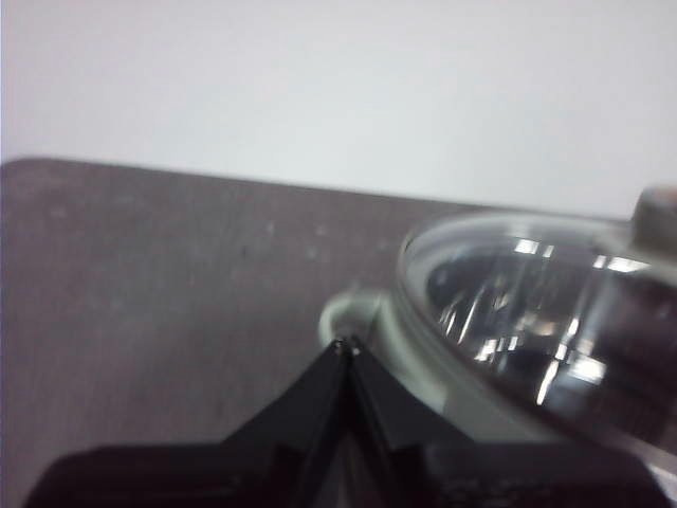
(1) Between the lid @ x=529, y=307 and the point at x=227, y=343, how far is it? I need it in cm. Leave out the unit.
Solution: 22.6
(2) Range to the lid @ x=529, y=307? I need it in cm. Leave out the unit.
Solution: 33.2
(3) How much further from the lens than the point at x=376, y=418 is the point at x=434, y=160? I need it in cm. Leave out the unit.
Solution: 72.5
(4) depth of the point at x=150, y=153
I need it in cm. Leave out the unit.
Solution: 73.2
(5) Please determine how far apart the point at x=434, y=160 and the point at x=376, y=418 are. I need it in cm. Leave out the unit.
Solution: 76.3
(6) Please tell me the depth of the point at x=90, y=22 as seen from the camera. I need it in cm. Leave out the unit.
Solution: 65.3
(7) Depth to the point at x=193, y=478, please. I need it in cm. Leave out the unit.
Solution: 5.3
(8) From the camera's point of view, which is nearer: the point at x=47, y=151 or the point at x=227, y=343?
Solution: point at x=227, y=343
